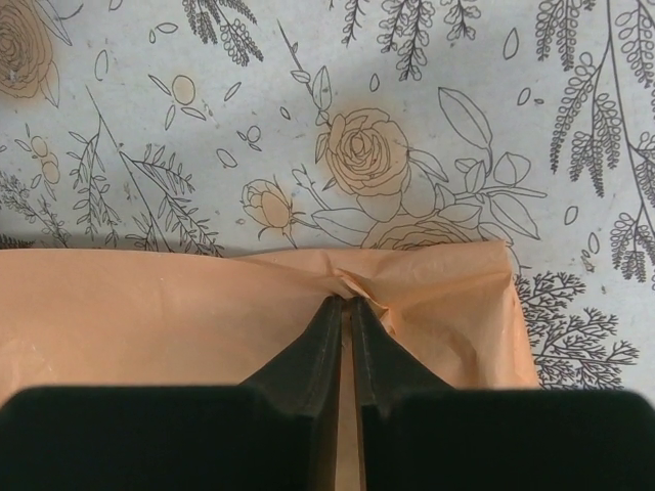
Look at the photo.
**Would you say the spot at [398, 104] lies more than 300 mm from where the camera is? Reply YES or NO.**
NO

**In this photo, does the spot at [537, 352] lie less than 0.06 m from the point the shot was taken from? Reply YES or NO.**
NO

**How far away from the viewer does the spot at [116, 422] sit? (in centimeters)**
3.3 cm

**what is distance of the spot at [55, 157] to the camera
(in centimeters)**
18.0 cm

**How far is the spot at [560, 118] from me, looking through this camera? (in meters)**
0.108 m

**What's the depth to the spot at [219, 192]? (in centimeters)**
15.6 cm

